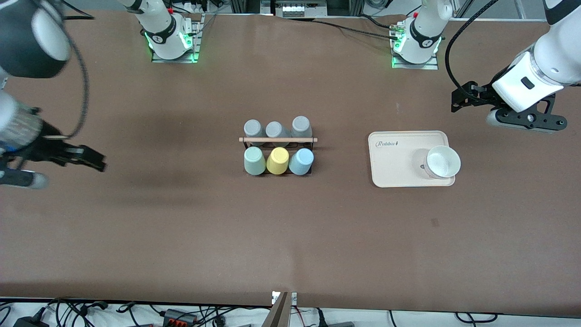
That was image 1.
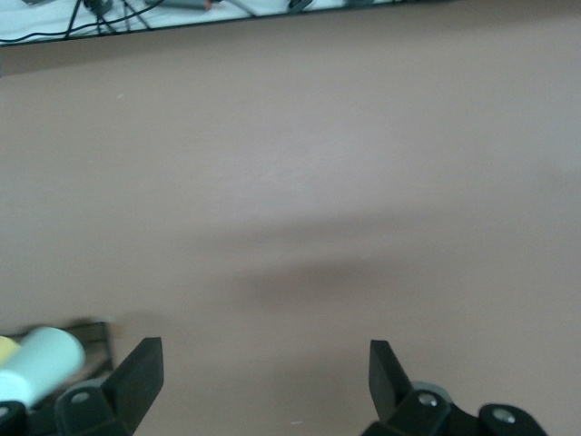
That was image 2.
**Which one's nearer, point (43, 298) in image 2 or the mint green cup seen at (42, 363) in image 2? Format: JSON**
{"answer": "mint green cup seen at (42, 363) in image 2"}

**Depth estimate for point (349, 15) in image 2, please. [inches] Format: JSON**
{"answer_in": 20.7}

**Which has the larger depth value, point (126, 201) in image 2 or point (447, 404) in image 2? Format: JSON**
{"answer": "point (126, 201) in image 2"}

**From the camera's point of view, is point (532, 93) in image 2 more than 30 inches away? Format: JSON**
{"answer": false}

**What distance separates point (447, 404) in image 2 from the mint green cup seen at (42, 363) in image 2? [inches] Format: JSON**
{"answer_in": 19.9}

